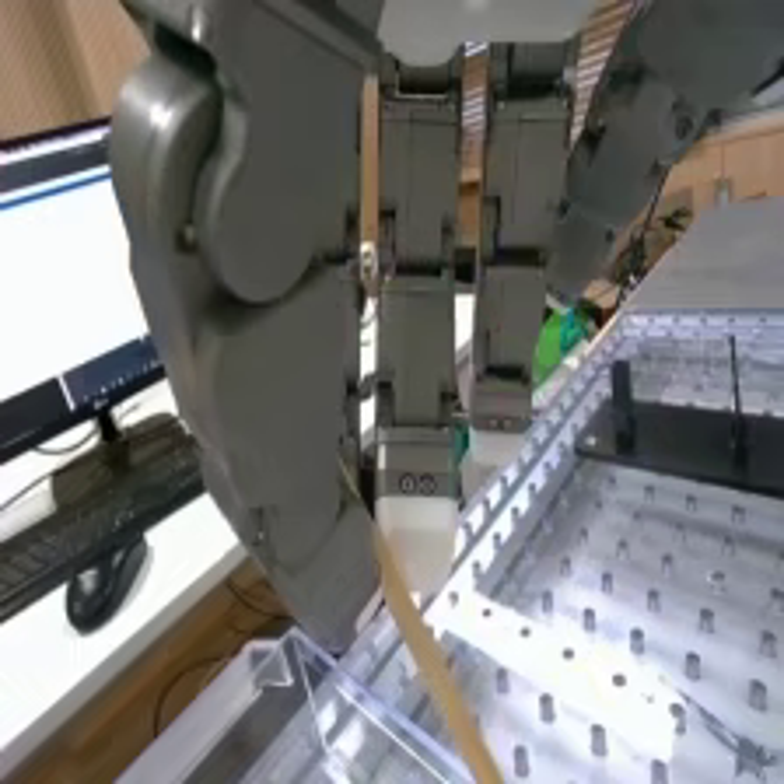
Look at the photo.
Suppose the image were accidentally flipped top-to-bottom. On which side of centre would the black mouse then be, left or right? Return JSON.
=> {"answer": "left"}
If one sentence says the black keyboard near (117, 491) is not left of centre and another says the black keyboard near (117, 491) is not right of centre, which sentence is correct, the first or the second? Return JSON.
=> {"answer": "the second"}
